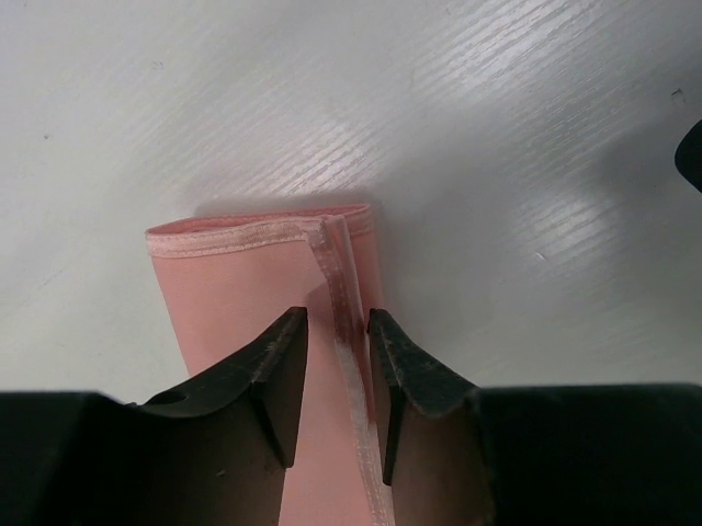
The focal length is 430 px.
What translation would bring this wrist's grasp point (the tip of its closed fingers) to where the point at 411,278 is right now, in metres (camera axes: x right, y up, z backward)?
(0.028, 0.012, -0.017)

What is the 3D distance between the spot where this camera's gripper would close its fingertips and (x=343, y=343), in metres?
0.010

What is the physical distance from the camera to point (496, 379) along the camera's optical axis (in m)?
0.173

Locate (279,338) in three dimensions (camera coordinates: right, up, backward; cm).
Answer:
(-2.1, -1.9, -11.7)

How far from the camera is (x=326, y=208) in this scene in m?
0.163

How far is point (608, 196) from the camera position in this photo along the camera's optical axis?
0.469 feet

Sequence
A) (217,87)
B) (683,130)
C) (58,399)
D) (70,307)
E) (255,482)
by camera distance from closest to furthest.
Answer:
(58,399) < (255,482) < (683,130) < (217,87) < (70,307)

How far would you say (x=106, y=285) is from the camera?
0.197m

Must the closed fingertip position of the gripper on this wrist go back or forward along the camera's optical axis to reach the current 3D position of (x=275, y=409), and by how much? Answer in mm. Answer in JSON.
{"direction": "back", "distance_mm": 47}

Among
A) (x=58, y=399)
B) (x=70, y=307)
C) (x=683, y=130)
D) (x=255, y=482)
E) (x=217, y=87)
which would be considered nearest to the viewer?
(x=58, y=399)

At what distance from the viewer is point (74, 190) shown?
0.605ft

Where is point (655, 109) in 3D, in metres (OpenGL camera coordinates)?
(0.094, 0.050, -0.132)

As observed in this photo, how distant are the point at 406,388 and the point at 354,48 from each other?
0.383ft

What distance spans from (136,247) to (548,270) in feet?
0.556

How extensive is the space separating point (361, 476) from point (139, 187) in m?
0.149

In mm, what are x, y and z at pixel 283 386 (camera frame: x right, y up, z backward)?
(-18, -30, -111)

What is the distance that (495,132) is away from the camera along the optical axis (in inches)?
5.66

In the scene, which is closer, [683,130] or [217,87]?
[683,130]

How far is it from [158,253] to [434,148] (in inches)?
4.12

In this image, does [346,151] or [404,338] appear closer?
[404,338]

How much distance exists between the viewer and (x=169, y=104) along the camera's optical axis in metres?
0.163

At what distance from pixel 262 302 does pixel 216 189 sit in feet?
0.174

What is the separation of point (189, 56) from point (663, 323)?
0.197 m

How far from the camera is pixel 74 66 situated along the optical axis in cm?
16.6

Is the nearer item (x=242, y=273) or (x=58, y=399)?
(x=58, y=399)

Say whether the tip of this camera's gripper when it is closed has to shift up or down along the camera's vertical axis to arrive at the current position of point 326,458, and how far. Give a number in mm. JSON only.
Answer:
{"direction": "down", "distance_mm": 60}

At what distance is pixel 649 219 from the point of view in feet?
0.468
